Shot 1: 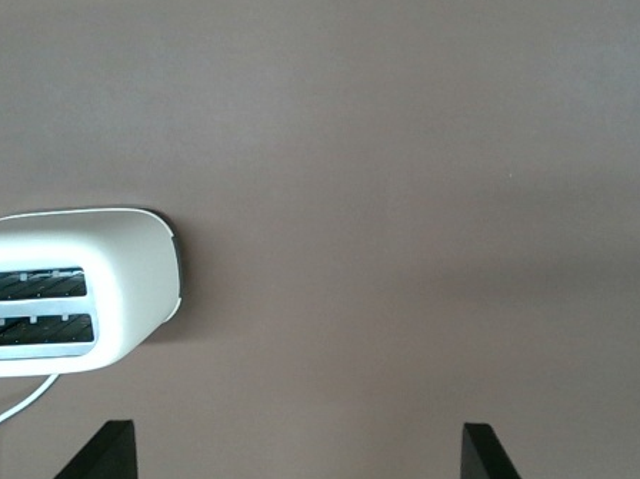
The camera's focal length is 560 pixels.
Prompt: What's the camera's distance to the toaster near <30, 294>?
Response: 504 millimetres

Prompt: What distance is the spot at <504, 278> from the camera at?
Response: 609 millimetres

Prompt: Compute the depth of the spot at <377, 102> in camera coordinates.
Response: 585 millimetres

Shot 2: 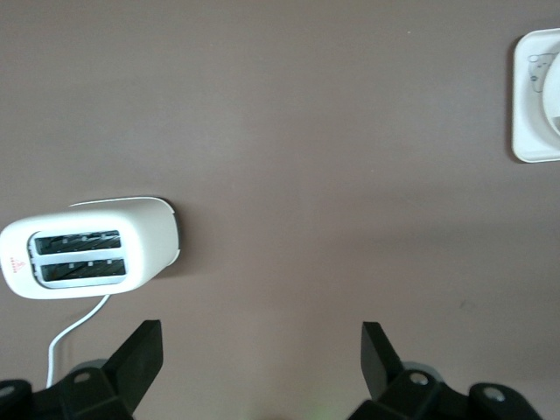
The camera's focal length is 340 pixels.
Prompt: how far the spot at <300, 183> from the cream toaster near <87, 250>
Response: 364 millimetres

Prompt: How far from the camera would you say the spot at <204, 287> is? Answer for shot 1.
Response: 632 millimetres

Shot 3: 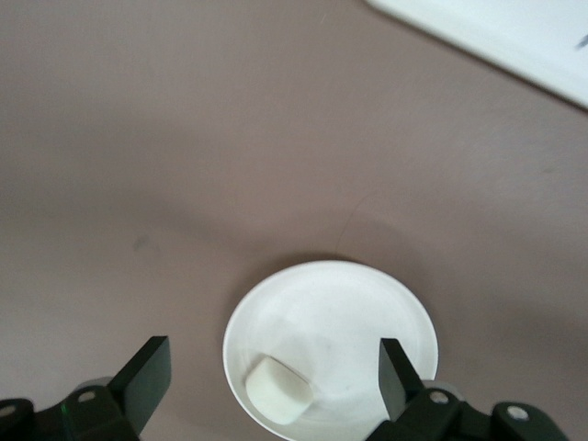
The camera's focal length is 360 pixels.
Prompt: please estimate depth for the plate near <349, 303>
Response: 331 millimetres

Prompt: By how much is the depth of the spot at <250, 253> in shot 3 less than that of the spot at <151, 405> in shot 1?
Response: 335 millimetres

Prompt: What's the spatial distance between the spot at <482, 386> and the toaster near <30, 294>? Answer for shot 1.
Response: 483 millimetres

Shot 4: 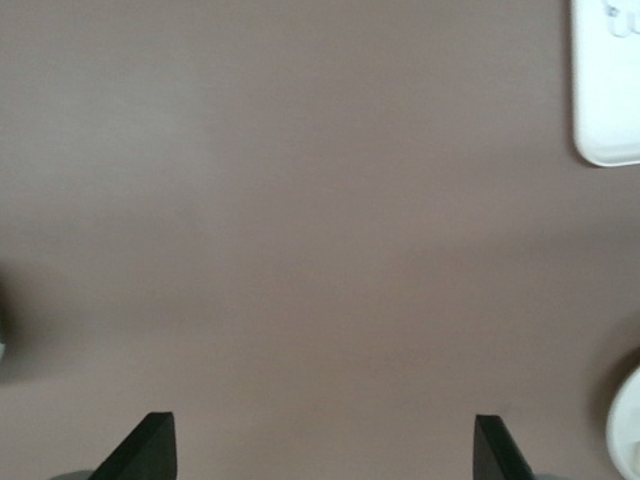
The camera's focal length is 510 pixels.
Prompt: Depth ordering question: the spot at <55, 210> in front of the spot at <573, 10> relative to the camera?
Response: nope

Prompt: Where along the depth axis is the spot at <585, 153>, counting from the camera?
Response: 481 millimetres

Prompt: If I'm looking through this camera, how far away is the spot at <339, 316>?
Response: 540 millimetres

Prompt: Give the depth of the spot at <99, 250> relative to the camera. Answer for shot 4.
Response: 541 millimetres

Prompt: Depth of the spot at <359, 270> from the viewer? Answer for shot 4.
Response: 529 millimetres

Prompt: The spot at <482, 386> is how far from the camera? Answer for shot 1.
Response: 632 millimetres

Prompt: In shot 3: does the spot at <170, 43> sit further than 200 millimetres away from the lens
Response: yep

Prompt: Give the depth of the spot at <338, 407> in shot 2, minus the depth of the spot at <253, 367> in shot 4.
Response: 132 millimetres

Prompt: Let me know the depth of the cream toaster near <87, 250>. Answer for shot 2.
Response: 508 millimetres

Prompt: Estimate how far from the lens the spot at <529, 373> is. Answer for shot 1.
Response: 626 millimetres

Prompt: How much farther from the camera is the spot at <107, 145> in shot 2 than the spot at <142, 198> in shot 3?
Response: 304 millimetres

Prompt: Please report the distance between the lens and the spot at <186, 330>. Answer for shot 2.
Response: 674 millimetres

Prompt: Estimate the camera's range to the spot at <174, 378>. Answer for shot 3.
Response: 364 millimetres

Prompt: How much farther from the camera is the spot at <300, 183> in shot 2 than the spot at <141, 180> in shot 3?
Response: 309 millimetres

